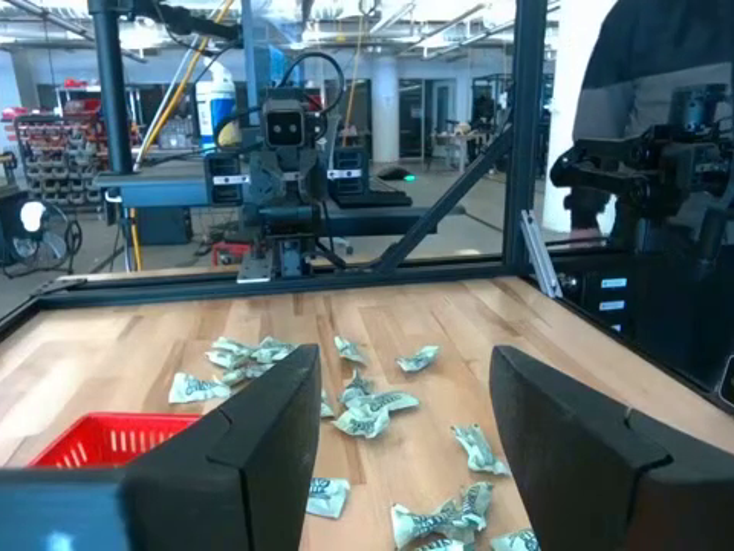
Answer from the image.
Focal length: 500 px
The distance between the lens and pixel 42,91 is 321.9cm.
Pixel 646,441 and pixel 543,521 are 2.9cm apart.
Pixel 509,378 and pixel 629,438 sit about 3.0cm from each other.
Comparing pixel 646,441 with pixel 509,378, the object at greater depth is pixel 509,378.
The range from the camera to pixel 259,498 is 6.3cm.
Looking through the camera, pixel 629,438 is about 6.5cm away.
